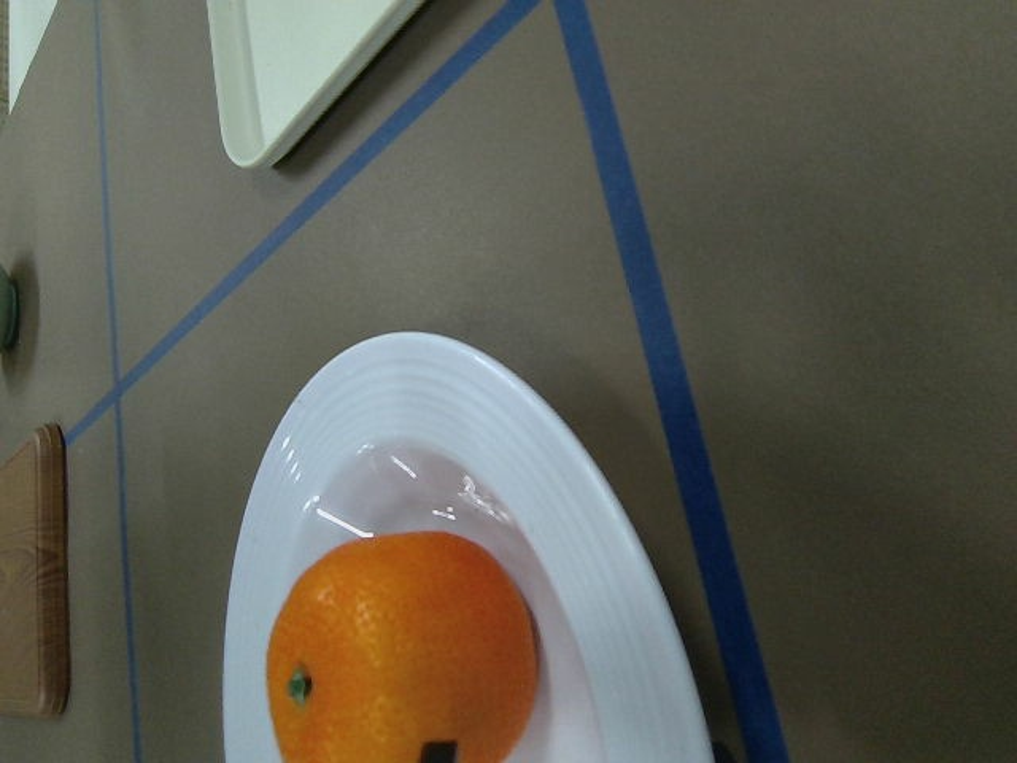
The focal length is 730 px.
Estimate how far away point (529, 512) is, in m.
0.173
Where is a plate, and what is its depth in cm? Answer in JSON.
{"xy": [415, 433], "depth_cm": 21.0}
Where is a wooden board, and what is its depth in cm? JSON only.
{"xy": [34, 488], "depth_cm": 56.6}
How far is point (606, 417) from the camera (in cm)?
19.8
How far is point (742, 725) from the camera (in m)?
0.166
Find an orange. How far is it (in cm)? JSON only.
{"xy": [404, 642], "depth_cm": 16.9}
